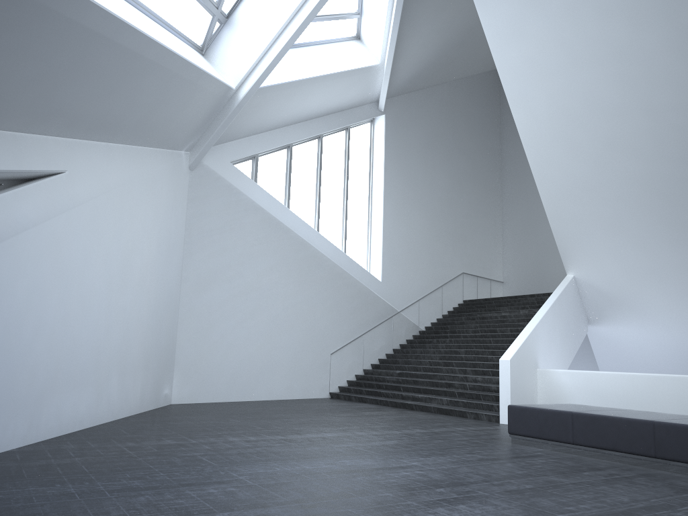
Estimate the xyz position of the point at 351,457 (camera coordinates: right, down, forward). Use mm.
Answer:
(94, 2428, 7236)

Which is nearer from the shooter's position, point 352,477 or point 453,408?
point 352,477

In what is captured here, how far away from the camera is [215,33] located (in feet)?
41.8

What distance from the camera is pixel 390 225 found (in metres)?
20.4

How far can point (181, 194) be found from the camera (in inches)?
548

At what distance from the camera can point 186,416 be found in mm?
11117

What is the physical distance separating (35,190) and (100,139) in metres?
2.32

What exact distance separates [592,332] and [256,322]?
34.3 ft

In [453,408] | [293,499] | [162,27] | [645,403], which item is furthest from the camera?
[453,408]

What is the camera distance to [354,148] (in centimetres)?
2028

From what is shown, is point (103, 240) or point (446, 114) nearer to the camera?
point (103, 240)

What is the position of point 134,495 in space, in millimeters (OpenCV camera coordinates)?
(-1763, 1995, 5004)

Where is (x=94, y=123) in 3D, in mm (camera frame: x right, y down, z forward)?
(-3748, -2013, 8946)

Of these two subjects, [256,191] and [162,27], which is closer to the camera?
[162,27]

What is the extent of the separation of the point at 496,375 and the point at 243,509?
10876 millimetres

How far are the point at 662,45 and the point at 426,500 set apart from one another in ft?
28.8

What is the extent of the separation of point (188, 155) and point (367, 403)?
25.8 feet

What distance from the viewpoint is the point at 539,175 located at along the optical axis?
14767 mm

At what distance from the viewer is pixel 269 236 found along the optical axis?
642 inches

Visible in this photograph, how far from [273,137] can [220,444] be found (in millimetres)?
10551

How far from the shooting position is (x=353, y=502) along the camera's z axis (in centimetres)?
501

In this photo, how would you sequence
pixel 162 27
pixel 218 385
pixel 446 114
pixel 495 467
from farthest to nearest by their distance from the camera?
pixel 446 114 > pixel 218 385 > pixel 162 27 > pixel 495 467

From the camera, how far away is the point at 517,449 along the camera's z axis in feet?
27.5
